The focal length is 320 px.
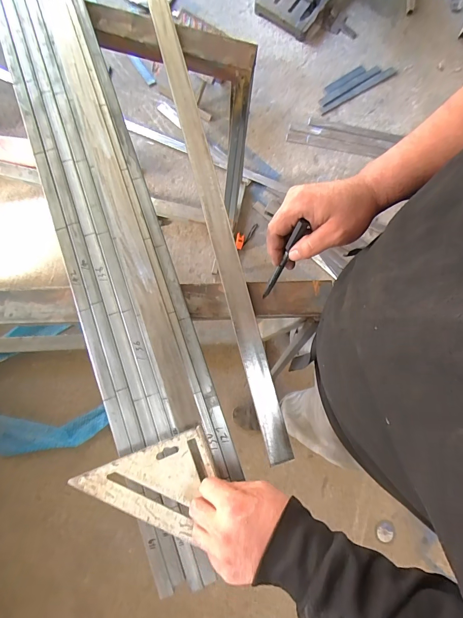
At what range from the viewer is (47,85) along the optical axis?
551 millimetres

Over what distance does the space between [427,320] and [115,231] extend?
0.45m

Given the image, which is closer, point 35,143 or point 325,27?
point 35,143

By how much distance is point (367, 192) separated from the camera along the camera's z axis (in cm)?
36.6

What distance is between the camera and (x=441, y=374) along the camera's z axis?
215 mm

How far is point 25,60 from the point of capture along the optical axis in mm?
560

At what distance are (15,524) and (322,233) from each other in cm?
140.5

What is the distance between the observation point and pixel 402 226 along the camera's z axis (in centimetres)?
30.5

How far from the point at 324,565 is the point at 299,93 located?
1773 mm

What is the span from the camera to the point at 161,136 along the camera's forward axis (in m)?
1.44

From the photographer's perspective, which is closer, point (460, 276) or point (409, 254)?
point (460, 276)

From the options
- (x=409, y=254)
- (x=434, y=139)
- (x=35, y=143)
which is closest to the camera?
(x=409, y=254)

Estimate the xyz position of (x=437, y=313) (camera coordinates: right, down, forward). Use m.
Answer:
(0.148, 0.003, 0.232)

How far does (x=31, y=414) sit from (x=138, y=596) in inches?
29.25

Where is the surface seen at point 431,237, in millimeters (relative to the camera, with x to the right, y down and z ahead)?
(165, -59, 266)

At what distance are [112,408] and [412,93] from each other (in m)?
1.97

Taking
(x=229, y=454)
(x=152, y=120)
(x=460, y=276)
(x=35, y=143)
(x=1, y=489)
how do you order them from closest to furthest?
(x=460, y=276) → (x=229, y=454) → (x=35, y=143) → (x=1, y=489) → (x=152, y=120)

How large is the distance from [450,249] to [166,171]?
1384mm

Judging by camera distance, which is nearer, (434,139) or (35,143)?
(434,139)

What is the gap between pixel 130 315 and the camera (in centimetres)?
50.3

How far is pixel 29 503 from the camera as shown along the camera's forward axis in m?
1.21

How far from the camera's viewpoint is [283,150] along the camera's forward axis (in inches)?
59.38

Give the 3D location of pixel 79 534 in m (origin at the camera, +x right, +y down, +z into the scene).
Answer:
(-0.539, 0.798, 1.142)
